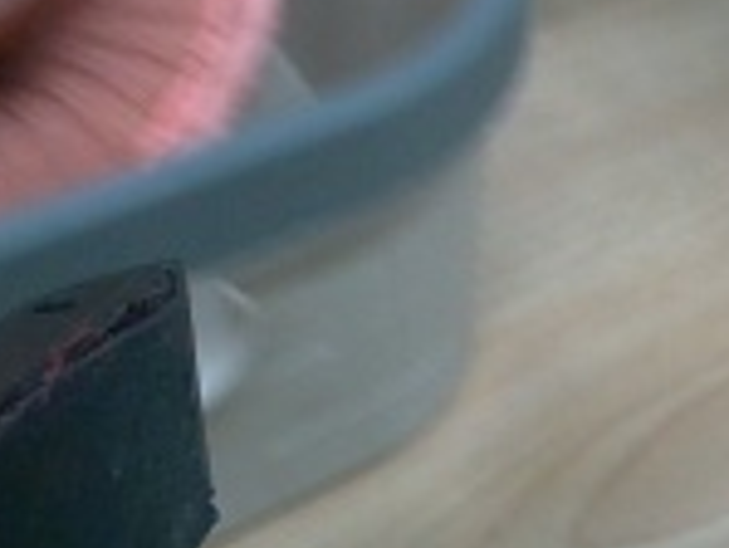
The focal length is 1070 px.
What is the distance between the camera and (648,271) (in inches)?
8.20

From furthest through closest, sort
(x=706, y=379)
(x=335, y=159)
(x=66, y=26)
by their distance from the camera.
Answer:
(x=706, y=379), (x=66, y=26), (x=335, y=159)

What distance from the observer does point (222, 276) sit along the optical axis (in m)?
0.126

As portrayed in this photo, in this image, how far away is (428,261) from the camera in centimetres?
15.3

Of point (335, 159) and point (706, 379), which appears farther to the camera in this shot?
point (706, 379)

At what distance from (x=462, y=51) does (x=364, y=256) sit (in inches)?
1.22

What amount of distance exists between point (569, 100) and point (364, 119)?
13.3cm

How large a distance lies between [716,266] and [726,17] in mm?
81

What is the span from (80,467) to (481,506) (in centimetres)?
11.5

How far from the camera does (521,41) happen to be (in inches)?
5.12

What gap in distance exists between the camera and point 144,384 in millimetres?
83

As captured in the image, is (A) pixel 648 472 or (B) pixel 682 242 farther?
(B) pixel 682 242

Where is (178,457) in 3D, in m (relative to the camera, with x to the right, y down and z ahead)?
(-0.014, 0.014, 0.087)

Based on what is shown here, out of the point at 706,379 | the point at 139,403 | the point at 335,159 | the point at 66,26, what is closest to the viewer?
the point at 139,403

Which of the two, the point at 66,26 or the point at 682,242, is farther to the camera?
the point at 682,242

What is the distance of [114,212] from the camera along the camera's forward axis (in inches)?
4.37

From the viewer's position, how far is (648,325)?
200 mm

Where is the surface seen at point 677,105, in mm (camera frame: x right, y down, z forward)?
(72, -39, 236)

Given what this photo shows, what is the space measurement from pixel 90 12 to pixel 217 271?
63 millimetres

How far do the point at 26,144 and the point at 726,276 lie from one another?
4.98 inches

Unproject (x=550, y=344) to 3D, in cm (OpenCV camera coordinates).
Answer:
(3.5, 1.4, 20.0)

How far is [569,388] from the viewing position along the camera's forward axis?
19.4 cm

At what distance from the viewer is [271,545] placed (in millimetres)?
183
